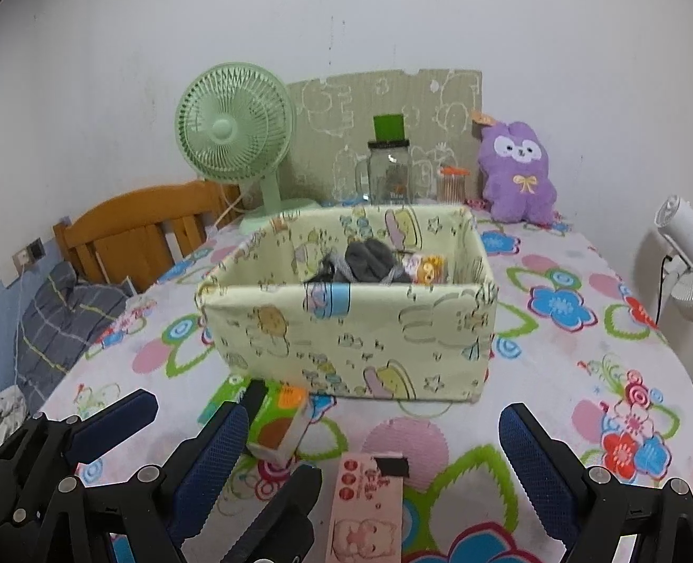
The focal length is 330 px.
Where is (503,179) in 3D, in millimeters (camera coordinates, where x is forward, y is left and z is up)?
(493, -264, 182)

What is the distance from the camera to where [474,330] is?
0.572 feet

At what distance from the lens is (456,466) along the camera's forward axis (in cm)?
16.9

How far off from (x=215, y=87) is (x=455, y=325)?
0.500 metres

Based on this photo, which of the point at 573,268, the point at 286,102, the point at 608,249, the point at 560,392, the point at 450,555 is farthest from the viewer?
the point at 608,249

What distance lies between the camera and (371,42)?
52.8cm

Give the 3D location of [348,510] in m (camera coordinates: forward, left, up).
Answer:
(0.147, 0.001, -0.125)

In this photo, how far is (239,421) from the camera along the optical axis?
103 millimetres

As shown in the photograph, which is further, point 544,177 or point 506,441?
point 544,177

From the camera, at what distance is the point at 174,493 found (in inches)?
2.37

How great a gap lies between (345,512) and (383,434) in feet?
0.213

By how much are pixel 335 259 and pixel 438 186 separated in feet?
1.389

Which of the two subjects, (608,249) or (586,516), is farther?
(608,249)

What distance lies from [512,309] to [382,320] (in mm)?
186

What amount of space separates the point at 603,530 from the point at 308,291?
0.172 m

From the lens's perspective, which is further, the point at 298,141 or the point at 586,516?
the point at 298,141

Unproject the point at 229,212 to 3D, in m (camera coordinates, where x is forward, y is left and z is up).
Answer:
(0.738, 0.283, 0.171)

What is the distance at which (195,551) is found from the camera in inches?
5.18

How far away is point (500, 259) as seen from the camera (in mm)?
395

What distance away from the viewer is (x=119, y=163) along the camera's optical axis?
76.5cm

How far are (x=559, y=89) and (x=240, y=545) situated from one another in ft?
2.545

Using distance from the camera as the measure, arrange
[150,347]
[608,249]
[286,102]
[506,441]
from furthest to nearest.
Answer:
[608,249] > [286,102] > [150,347] > [506,441]

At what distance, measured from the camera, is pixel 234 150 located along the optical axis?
0.473m
